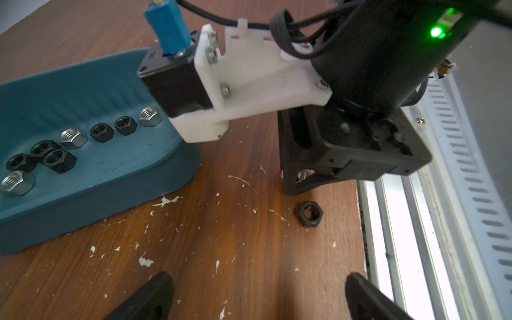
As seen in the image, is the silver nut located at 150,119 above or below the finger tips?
Above
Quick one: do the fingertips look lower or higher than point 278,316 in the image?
Higher
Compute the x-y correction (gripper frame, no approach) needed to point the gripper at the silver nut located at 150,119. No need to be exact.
Left by 14 centimetres / up by 4 centimetres
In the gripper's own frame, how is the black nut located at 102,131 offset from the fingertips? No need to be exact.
Left by 19 centimetres / up by 3 centimetres / forward by 16 centimetres
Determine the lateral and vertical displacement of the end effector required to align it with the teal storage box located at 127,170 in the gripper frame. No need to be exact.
Left by 10 centimetres / up by 3 centimetres
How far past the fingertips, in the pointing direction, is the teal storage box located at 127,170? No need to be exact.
6 centimetres
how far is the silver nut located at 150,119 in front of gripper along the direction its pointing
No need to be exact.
17 centimetres
